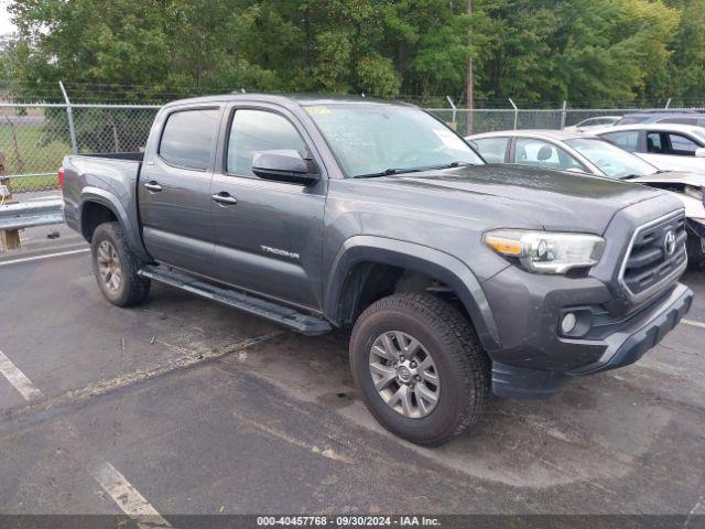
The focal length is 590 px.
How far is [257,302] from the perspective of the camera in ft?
13.7

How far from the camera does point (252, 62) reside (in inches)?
906

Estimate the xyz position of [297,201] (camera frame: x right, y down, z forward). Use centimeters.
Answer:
(-34, -39, 365)

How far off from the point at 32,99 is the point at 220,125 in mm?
14525

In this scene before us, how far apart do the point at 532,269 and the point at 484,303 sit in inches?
10.8

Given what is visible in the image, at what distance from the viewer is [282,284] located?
385 cm

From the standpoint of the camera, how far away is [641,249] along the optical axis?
121 inches

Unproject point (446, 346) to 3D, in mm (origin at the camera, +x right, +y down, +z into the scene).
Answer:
(474, 413, 2951)

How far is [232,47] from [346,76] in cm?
524

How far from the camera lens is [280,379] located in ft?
13.5

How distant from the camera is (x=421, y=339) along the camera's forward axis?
120 inches

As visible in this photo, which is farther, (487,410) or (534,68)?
(534,68)

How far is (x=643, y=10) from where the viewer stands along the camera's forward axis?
3341 cm

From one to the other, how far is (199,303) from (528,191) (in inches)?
143

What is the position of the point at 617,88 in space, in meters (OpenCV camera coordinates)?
(14.84, -9.85, 32.88)

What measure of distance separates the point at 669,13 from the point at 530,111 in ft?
80.2

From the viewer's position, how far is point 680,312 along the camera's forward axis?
3299mm

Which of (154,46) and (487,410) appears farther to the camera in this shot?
(154,46)

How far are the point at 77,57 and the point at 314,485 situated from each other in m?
17.7

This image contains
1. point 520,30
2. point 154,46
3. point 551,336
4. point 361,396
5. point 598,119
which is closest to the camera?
point 551,336

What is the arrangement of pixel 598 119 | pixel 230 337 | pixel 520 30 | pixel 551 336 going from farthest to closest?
pixel 520 30 > pixel 598 119 > pixel 230 337 > pixel 551 336

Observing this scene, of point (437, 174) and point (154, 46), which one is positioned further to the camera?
point (154, 46)

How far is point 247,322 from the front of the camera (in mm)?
5234
